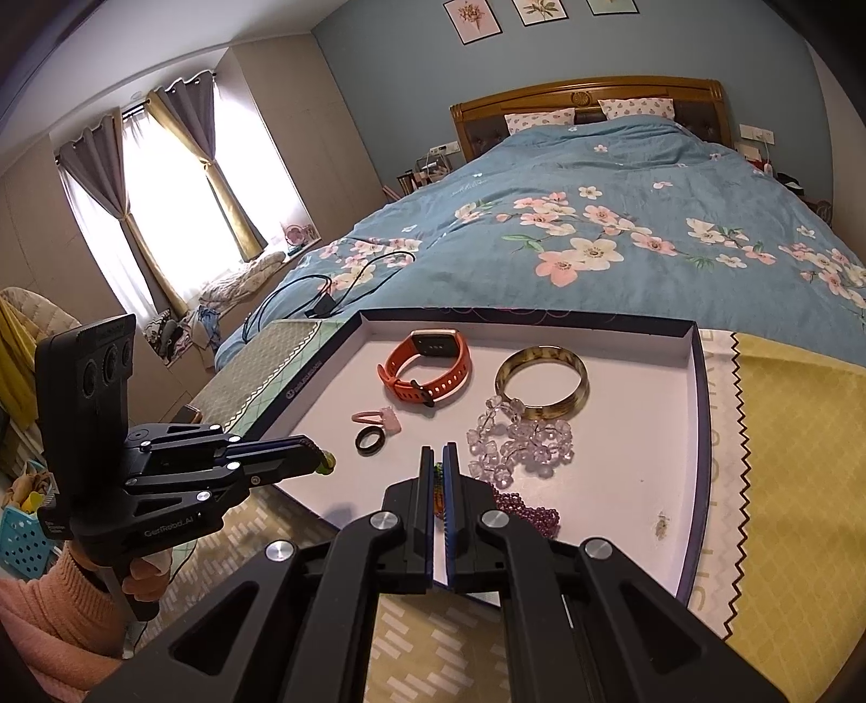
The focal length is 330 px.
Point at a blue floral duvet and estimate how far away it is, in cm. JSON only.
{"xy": [636, 216], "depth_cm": 55.9}
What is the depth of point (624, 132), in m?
1.098
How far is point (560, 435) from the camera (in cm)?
17.6
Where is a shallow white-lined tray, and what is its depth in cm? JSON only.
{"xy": [632, 477], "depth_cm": 14.6}
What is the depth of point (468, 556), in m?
0.070
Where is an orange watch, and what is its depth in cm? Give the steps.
Location: (425, 343)
Endpoints: (397, 397), (460, 334)
Size in the image = √((460 − 397)² + (397 − 334)²) = 89 px
True size ≈ 6.6 cm
Depth = focal length × true size / size in the image = 330 × 6.6 / 89 = 24.5 cm
